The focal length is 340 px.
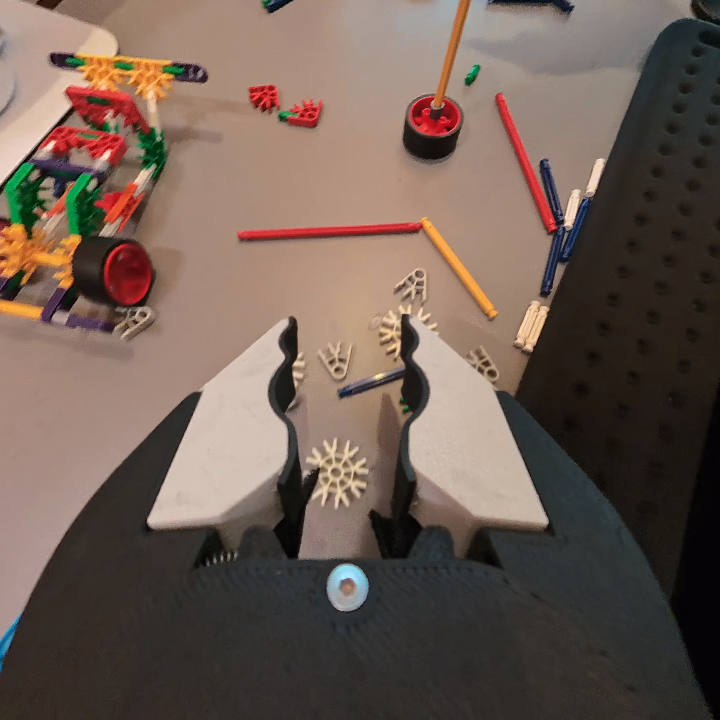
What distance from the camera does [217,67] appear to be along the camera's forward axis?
27.8cm

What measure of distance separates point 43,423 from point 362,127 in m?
0.306

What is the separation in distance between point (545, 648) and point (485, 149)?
0.307 metres

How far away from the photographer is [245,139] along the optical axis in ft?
0.854

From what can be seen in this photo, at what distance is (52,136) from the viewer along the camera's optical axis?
20.9 centimetres

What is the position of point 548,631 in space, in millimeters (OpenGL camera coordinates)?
(25, -36, -47)

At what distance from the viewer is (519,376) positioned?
218 mm

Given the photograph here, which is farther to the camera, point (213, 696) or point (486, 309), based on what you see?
point (486, 309)

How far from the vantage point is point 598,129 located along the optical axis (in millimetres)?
270

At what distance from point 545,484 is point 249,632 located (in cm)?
5.9

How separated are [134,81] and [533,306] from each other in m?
0.317

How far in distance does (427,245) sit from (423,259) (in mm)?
11

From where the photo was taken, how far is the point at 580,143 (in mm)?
266

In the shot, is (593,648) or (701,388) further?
(701,388)

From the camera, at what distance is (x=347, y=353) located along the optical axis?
21.8 centimetres

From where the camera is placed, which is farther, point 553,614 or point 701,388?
point 701,388

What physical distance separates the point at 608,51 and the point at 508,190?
176 millimetres

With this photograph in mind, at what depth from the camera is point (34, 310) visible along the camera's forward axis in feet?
0.620

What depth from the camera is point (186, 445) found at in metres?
0.076

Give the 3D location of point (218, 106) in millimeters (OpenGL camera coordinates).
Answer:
(-117, 210, -268)

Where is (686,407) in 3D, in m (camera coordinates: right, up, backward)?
(0.182, -0.025, -0.195)

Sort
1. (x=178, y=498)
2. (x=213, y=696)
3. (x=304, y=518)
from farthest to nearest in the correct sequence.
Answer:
(x=304, y=518), (x=178, y=498), (x=213, y=696)

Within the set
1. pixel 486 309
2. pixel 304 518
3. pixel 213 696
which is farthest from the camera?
pixel 486 309
